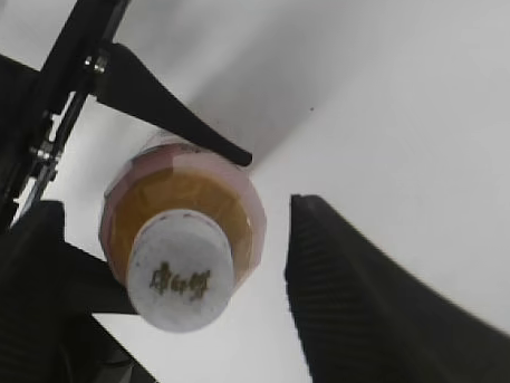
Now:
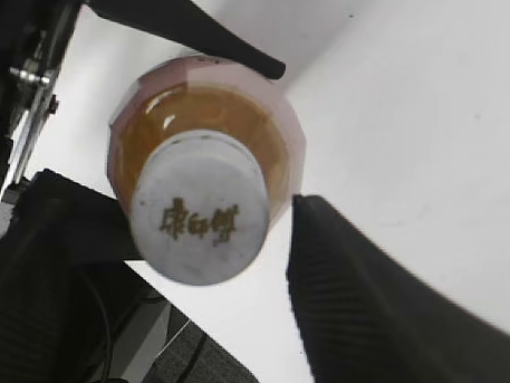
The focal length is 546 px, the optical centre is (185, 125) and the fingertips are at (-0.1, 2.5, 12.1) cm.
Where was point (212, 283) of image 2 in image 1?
[187, 331]
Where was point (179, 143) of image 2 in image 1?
[166, 219]
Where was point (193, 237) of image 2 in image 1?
[174, 294]
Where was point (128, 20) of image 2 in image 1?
[127, 112]
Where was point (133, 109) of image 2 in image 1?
[127, 186]
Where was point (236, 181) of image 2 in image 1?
[209, 252]
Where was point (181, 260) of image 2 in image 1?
[164, 311]
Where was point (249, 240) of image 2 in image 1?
[218, 298]
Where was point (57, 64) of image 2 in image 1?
[65, 142]
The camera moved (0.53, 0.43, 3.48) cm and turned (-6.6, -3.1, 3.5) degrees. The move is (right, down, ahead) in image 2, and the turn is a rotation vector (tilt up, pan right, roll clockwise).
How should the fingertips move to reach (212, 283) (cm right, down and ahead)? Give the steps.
Same point in image 1: (187, 331)
Lens distortion: small
Without the rotation = (187, 331) rotated by (6.6, 3.1, -3.5) degrees = (226, 261)
Shift in y = 261 - 283 = -22 px
Pixels from centre = 261 - 125 = 136 px
Depth = (focal length × move down - pixels from centre × move ahead) / shift = (546 × 0.43 - 136 × 3.48) / (-22) = (234.78 - 473.28) / (-22) = -238.5 / (-22) = 10.8 cm
Right of the camera = (x - centre x) × depth / focal length = (212 - 185) × 10.8 / 546 = 0.5 cm
Down from the camera = (y - centre y) × depth / focal length = (283 - 125) × 10.8 / 546 = 3.1 cm
From the fingertips = (right, down, depth) - fingertips = (0.5, 3.1, 10.8) - (-0.1, 2.5, 12.1) = (0.6, 0.6, -1.3) cm
Between the fingers? yes
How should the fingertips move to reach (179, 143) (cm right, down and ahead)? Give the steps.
Same point in image 1: (166, 219)
Lens distortion: small
Without the rotation = (166, 219) rotated by (6.6, 3.1, -3.5) degrees = (199, 155)
Shift in x = 199 - 179 = 20 px
Pixels from centre = 199 - 185 = 14 px
Depth = (focal length × move right - pixels from centre × move ahead) / shift = (546 × 0.53 - 14 × 3.48) / 20 = (289.38 - 48.72) / 20 = 240.66 / 20 = 12.0 cm
Right of the camera = (x - centre x) × depth / focal length = (179 - 185) × 12.0 / 546 = -0.1 cm
Down from the camera = (y - centre y) × depth / focal length = (143 - 125) × 12.0 / 546 = 0.4 cm
From the fingertips = (right, down, depth) - fingertips = (-0.1, 0.4, 12.0) - (-0.1, 2.5, 12.1) = (0.0, -2.1, -0.1) cm
Between the fingers? no
